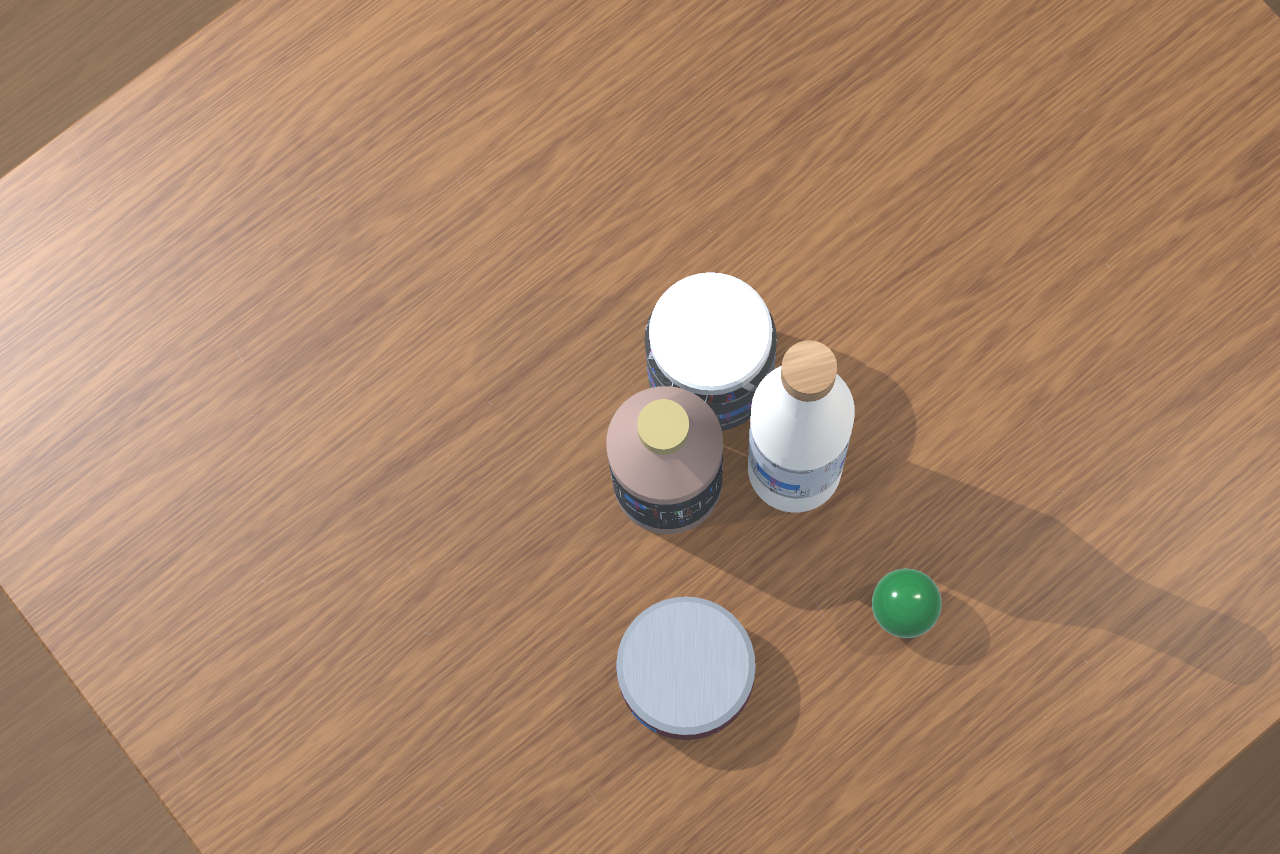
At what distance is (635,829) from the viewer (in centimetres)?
142.8

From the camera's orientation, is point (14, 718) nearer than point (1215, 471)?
No

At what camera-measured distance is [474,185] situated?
5.042 ft

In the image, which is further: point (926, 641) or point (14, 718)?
point (14, 718)

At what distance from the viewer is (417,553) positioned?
1476mm

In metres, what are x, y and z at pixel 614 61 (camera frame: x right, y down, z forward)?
(-0.017, -0.244, 1.556)

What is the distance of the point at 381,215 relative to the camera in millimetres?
1534

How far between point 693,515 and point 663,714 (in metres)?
0.125

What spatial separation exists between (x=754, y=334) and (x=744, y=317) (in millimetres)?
12

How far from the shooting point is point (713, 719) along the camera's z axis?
1.409 meters

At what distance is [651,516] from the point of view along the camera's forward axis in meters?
1.429

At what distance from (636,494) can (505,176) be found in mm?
271

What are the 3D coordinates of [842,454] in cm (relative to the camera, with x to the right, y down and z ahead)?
(12.0, 1.6, 137.8)

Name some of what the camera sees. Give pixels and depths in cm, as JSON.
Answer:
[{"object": "bottle", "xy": [800, 430], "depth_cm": 131.6}]

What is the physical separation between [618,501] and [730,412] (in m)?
0.093

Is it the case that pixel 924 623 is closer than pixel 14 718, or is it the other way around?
pixel 924 623

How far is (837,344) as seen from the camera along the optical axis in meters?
1.502

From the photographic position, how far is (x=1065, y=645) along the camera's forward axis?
1.449 metres
